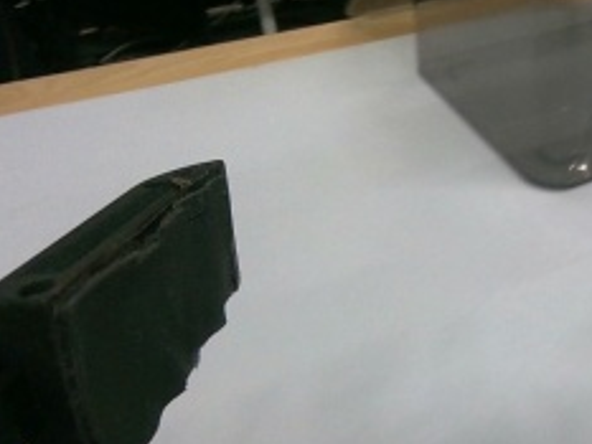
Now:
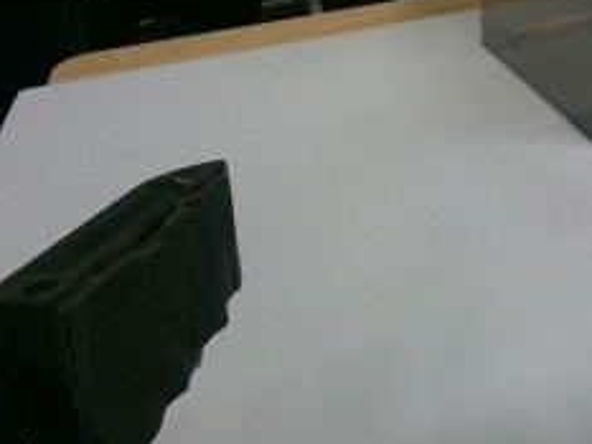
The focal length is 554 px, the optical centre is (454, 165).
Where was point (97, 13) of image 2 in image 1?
[32, 24]
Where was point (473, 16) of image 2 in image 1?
[410, 43]
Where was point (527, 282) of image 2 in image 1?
[455, 348]
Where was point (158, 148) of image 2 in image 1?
[63, 201]
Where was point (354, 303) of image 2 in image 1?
[268, 380]
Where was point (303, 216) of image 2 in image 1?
hidden
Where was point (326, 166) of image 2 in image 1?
[247, 217]
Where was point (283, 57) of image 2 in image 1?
[208, 90]
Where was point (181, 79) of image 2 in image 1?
[95, 118]
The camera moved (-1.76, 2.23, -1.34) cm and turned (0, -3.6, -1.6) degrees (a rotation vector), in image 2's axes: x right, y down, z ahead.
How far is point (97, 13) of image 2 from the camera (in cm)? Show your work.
In image 1: (32, 24)
Lens distortion: too large to triangulate
Depth ~ 154.1 cm
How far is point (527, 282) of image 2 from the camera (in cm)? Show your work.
In image 1: (455, 348)
Lens distortion: small
With the camera's turn undone = (455, 348) rotated by (0, 3.6, 1.6) degrees = (485, 349)
Shift in y = 349 - 282 = 67 px
Pixels from centre = 349 - 165 = 184 px
Depth = (focal length * move down - pixels from centre * move ahead) / shift = (554 * 2.23 - 184 * (-1.34)) / 67 = (1235.42 - (-246.56)) / 67 = 1481.98 / 67 = 22.1 cm
